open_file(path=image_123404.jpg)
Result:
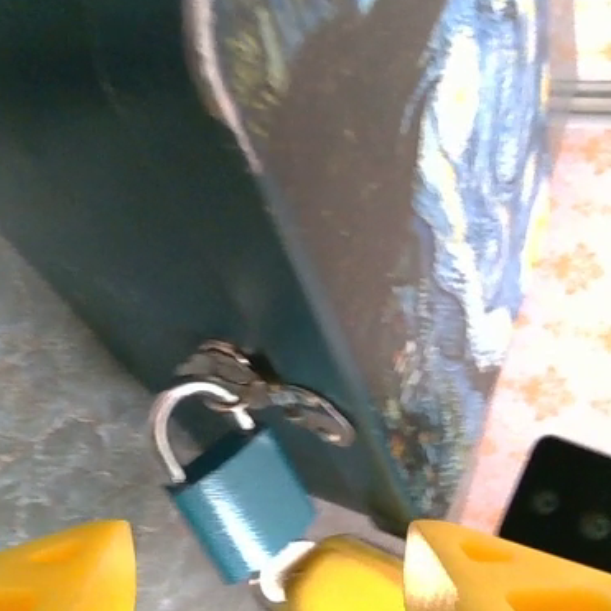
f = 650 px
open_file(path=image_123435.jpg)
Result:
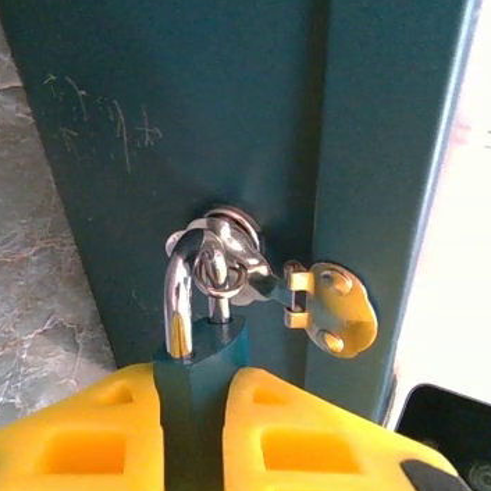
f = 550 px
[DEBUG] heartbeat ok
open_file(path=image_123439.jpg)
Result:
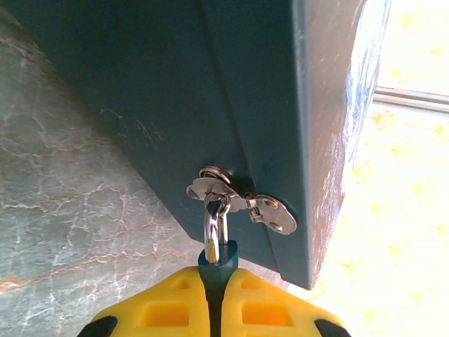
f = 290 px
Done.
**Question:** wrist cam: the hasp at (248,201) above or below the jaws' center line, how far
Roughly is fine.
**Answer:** up 0.03 m

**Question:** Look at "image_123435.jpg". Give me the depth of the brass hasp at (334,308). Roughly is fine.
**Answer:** 0.09 m

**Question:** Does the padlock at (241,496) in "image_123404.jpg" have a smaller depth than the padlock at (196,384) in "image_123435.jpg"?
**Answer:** no

